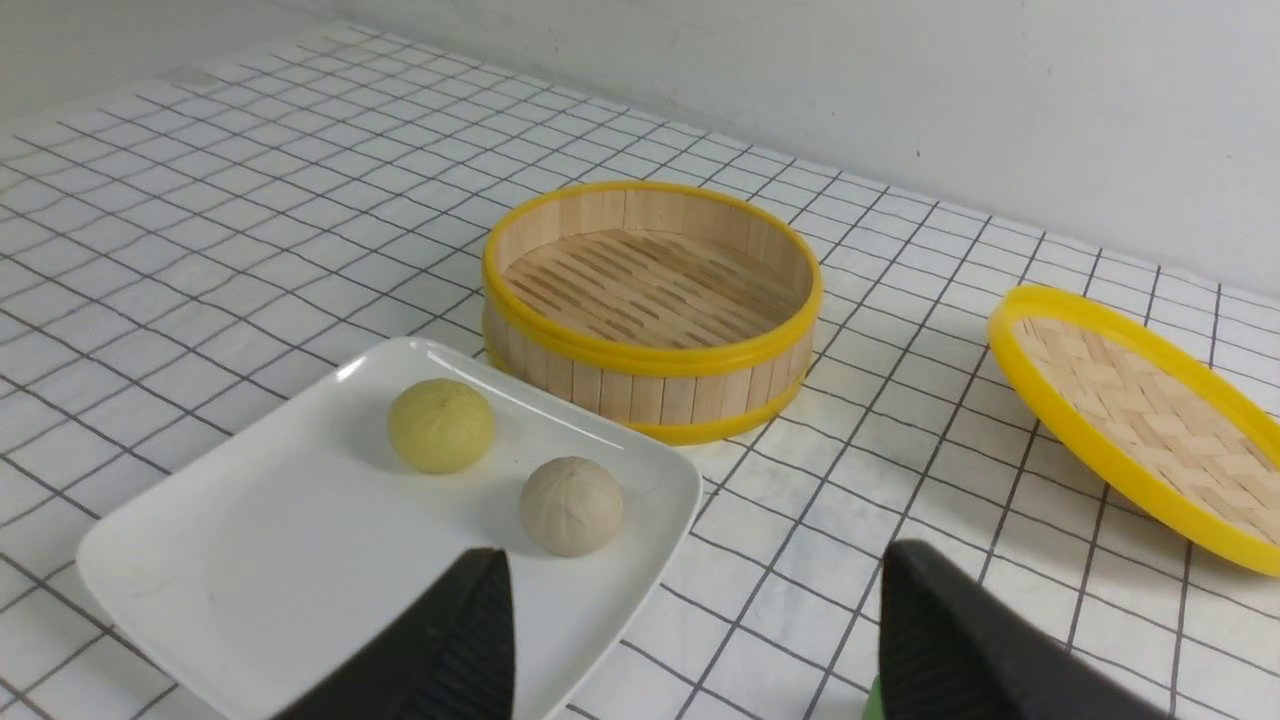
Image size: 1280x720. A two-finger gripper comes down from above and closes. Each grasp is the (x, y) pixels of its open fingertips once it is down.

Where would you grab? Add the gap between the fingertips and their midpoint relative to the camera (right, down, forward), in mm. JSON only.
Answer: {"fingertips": [[382, 432], [506, 439]], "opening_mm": 69, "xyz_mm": [-121, 33, 512]}

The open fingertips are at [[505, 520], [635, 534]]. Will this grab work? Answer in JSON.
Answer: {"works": true}

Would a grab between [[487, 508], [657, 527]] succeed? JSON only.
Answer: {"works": true}

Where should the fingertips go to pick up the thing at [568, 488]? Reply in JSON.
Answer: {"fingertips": [[492, 516], [650, 529]]}

